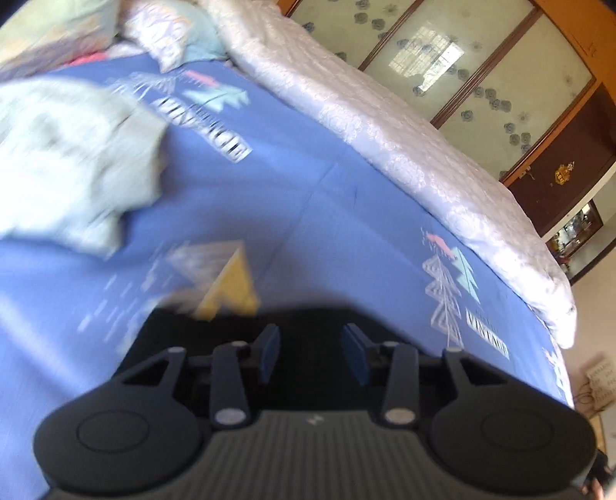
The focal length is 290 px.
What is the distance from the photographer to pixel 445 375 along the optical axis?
0.262 ft

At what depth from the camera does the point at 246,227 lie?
274 mm

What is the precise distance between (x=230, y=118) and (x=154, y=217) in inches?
10.07

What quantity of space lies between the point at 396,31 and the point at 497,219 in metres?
1.475

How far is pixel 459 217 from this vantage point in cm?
62.4

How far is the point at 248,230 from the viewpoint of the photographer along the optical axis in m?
0.273

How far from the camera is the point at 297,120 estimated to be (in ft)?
1.754

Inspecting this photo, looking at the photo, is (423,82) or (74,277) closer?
(74,277)

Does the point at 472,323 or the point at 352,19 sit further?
the point at 352,19

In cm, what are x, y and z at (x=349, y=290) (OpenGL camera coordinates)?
(3.5, -3.0, -30.2)

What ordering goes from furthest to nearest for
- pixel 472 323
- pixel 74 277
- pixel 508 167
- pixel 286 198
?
pixel 508 167 > pixel 472 323 > pixel 286 198 > pixel 74 277

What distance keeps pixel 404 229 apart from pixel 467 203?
28.0 cm

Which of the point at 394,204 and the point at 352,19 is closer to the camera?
the point at 394,204

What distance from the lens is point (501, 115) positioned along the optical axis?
4.803 feet

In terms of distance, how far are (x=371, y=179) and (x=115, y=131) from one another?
468 millimetres

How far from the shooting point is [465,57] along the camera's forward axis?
1314mm

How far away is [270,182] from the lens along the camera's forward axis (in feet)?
1.123

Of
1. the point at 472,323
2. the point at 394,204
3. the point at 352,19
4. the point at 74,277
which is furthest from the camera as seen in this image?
the point at 352,19

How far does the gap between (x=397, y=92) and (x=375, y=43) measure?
371 millimetres

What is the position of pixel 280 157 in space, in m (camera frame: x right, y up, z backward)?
(-0.052, 0.153, -0.395)

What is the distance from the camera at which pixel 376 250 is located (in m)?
0.384

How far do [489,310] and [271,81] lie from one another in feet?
2.285

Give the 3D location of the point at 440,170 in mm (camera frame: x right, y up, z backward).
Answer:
(331, 248, -689)
